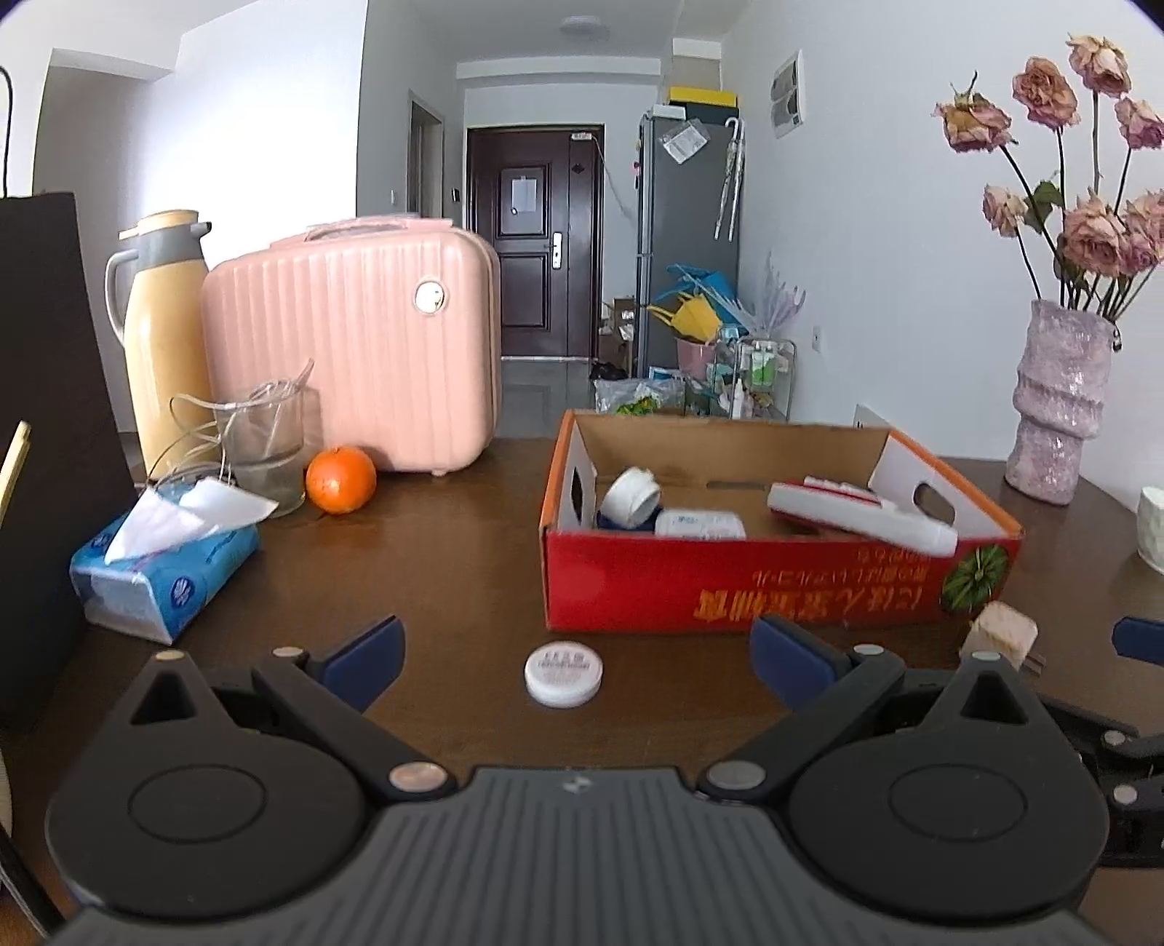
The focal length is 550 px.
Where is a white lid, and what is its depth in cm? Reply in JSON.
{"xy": [564, 674], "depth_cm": 27.2}
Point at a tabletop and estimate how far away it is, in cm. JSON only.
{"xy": [452, 575], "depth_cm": 36.9}
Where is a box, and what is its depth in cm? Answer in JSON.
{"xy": [764, 590], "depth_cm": 29.6}
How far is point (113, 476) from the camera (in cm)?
33.0
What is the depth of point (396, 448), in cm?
49.9
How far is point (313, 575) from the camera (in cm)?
36.1
